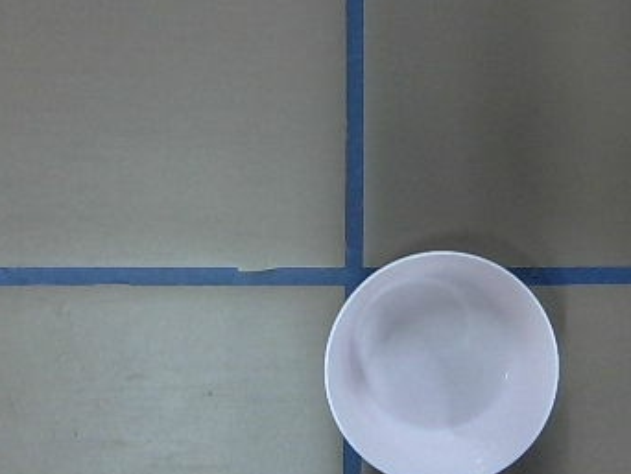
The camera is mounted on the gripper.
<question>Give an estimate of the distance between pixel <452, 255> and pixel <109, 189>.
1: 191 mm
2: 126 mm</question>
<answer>1</answer>
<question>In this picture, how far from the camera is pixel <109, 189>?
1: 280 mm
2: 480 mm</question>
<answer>2</answer>
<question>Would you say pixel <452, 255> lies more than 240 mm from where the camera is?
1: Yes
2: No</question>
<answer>1</answer>
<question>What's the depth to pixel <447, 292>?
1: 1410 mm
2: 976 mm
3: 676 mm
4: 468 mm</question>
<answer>4</answer>
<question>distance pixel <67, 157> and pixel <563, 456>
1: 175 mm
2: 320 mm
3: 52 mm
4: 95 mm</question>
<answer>2</answer>
